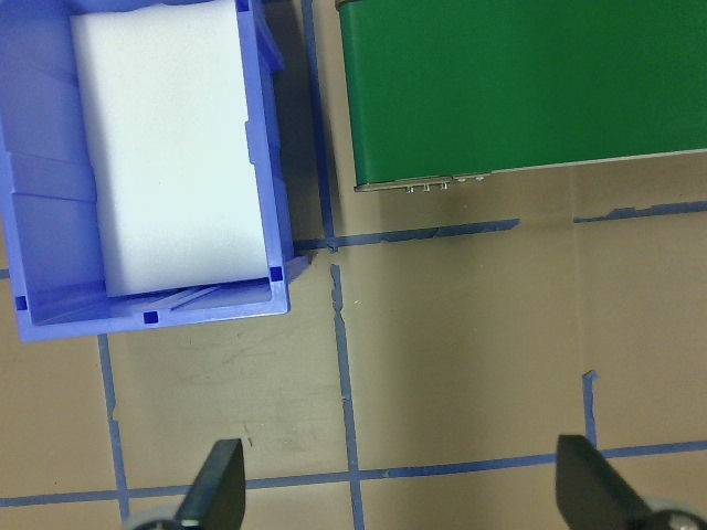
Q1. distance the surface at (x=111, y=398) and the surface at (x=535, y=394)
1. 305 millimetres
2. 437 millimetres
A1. 2

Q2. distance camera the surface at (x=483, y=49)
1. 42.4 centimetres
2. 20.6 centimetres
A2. 1

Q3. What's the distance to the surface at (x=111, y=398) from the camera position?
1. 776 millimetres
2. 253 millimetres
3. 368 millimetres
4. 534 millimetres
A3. 4

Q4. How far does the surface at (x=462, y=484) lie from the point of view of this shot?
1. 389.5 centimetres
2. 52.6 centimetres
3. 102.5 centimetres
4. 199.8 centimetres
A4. 2

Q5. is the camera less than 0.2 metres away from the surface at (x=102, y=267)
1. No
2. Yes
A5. 1

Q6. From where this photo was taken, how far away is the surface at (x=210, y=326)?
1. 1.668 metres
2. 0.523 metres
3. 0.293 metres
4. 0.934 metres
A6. 2

